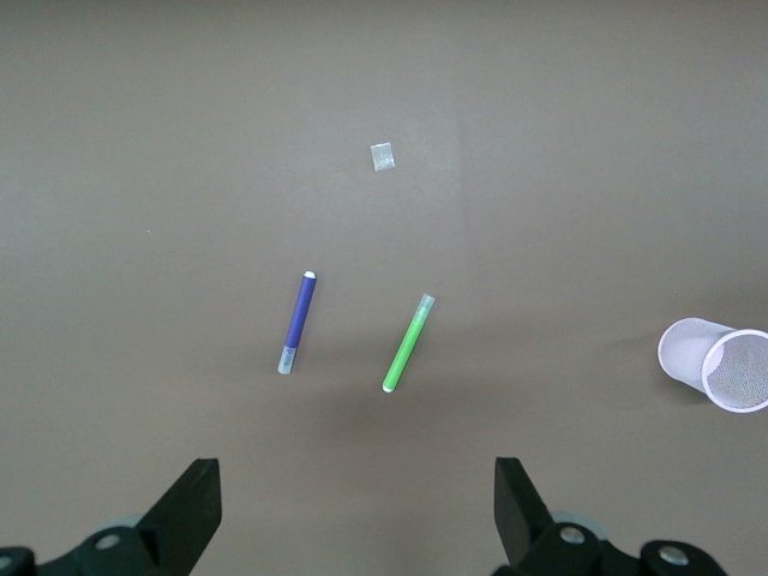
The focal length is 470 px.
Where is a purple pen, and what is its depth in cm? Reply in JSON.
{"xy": [307, 281], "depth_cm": 56.9}
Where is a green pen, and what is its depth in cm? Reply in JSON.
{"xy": [412, 335], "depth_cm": 57.2}
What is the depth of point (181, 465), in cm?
61.0
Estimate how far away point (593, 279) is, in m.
0.57
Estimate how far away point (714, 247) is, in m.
0.56
